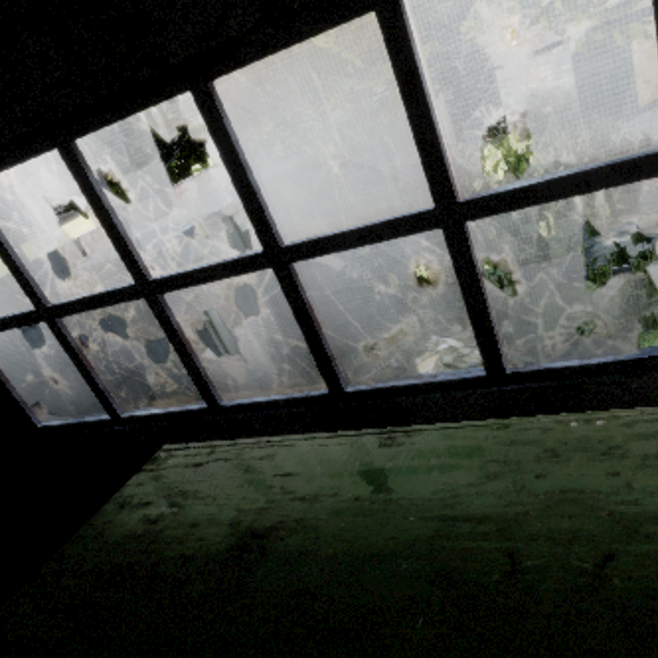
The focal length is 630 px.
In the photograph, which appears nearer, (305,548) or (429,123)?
(305,548)

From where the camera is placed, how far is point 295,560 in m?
2.86

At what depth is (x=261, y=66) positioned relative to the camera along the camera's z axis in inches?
625

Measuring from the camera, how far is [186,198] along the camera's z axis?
1671 cm

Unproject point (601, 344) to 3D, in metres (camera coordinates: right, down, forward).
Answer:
(4.21, 0.24, 9.42)

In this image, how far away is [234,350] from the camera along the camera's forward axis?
453 inches

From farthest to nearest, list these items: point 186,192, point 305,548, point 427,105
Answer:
point 186,192 > point 427,105 > point 305,548

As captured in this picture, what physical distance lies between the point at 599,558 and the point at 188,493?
251 cm

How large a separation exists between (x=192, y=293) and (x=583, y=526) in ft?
30.4

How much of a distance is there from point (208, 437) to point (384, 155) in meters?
11.8

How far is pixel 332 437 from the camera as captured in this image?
3768 millimetres

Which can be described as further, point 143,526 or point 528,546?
point 143,526

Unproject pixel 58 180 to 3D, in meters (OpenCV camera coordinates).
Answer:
(-7.20, -3.82, 19.04)

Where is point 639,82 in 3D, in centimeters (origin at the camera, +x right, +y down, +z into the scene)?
(1006, -786, 2087)

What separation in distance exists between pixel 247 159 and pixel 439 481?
2554 millimetres

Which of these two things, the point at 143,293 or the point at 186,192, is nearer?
the point at 143,293

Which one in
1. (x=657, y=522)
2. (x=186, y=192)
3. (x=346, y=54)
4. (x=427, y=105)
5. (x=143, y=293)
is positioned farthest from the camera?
(x=186, y=192)

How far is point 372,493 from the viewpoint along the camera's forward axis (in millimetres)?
3098

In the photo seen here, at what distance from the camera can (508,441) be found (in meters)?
3.03

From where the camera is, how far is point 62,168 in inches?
681

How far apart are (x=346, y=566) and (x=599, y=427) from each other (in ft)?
4.44

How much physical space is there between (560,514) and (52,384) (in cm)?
1199

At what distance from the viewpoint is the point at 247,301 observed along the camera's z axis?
39.5ft
